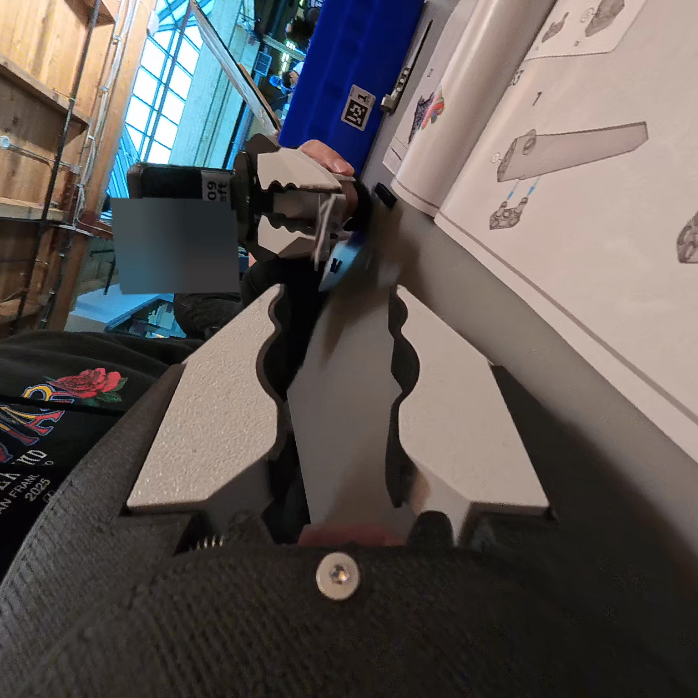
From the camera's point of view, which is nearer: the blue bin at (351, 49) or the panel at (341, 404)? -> panel
